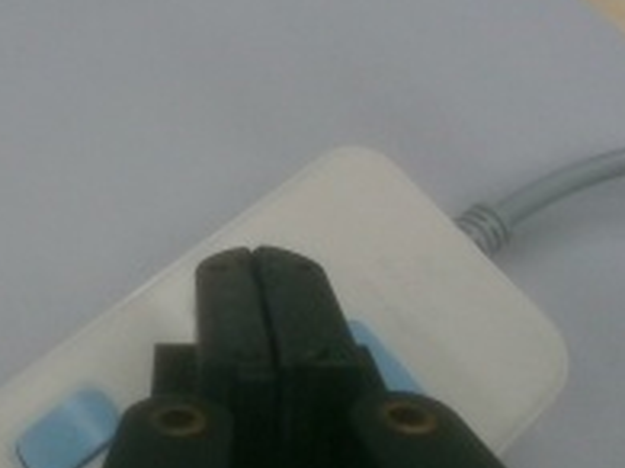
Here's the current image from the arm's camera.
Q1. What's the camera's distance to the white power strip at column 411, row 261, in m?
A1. I'd estimate 0.158 m.

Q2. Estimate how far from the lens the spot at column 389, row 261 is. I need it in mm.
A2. I'd estimate 157 mm.

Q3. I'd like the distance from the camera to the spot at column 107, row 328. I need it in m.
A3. Somewhere near 0.134 m.

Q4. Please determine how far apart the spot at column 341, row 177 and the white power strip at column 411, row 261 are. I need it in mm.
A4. They're about 25 mm apart.

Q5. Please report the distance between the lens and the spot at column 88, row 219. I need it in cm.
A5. It's roughly 17.4 cm from the lens.

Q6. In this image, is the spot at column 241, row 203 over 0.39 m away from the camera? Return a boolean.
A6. False

